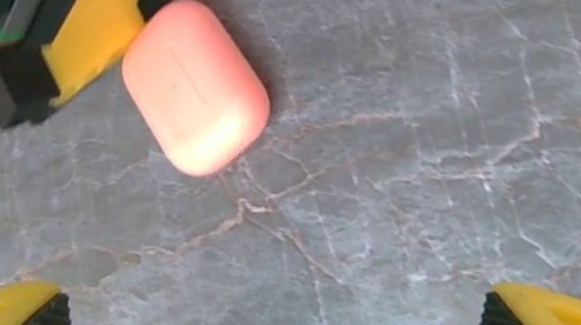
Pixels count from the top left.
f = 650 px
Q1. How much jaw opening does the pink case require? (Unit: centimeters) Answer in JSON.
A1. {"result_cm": 4.3}

